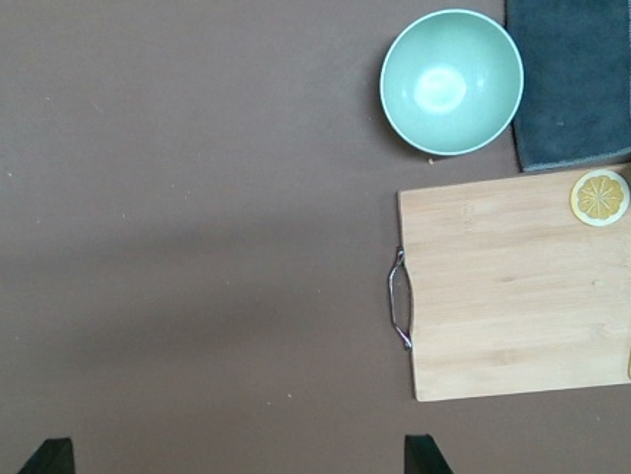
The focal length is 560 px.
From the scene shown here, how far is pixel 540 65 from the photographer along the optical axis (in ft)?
1.903

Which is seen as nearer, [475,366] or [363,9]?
[363,9]

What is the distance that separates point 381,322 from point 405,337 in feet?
0.102

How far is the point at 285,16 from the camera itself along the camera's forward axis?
570 mm

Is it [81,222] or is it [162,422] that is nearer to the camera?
[81,222]

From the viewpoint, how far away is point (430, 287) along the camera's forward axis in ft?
1.999

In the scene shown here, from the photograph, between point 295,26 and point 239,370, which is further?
point 239,370

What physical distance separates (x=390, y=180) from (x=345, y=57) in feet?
0.443

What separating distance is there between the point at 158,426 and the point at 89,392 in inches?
3.58

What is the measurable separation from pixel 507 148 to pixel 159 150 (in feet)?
1.198

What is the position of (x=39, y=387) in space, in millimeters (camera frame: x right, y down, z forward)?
(-325, 178, 636)

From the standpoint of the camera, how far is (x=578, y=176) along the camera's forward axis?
59.0 centimetres

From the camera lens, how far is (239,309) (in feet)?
2.037

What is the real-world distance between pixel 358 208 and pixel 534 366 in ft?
0.849

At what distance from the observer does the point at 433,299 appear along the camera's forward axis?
0.611 meters

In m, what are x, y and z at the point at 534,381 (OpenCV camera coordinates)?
(0.239, 0.159, 0.626)

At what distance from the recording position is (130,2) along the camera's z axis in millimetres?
566

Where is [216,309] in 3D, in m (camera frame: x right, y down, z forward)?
(-0.111, 0.081, 0.621)

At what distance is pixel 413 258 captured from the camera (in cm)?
60.4

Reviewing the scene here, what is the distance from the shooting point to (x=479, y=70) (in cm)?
56.4

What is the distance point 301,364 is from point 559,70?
410 mm
